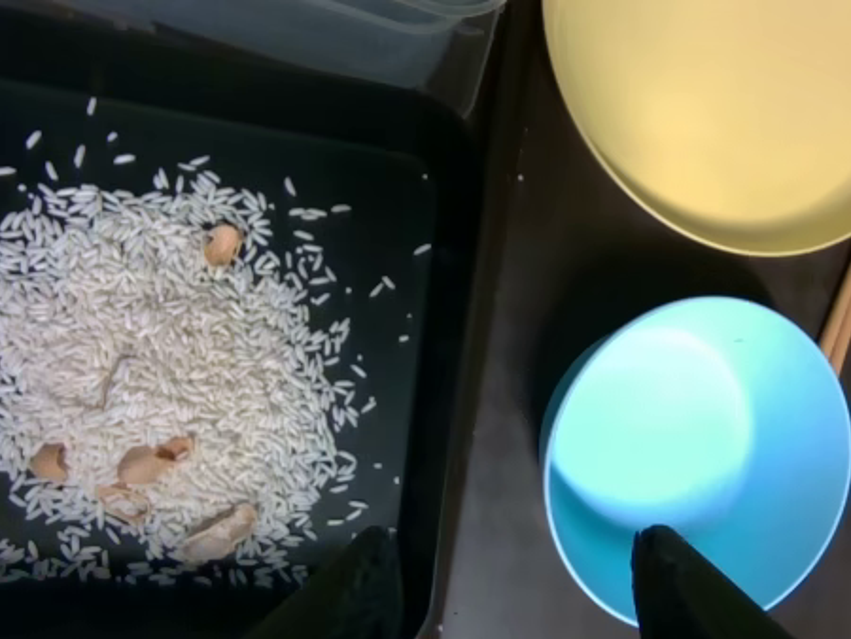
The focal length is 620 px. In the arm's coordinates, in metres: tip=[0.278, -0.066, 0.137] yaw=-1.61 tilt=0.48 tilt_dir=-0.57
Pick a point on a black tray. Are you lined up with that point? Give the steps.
Black tray: pixel (369, 148)
Where the gripper would land: (412, 413)
Error right in the image ≈ -0.016 m
Error up in the image ≈ 0.098 m
Image right, in the arm's axes = (cos(yaw), sin(yaw)) = (cos(-1.61), sin(-1.61)) = (-0.039, -0.999)
Image up, in the arm's axes = (-sin(yaw), cos(yaw)) = (0.999, -0.039)
Move = error right × image right + error up × image up = -0.016 × (-0.039, -0.999) + 0.098 × (0.999, -0.039) = (0.099, 0.012) m
Target = tip + move = (0.278, -0.066) + (0.099, 0.012) = (0.377, -0.054) m
Length of the move = √(0.099² + 0.012²) = 0.100 m
Lined up (within 0.02 m)? 0.100 ≥ 0.02, so no
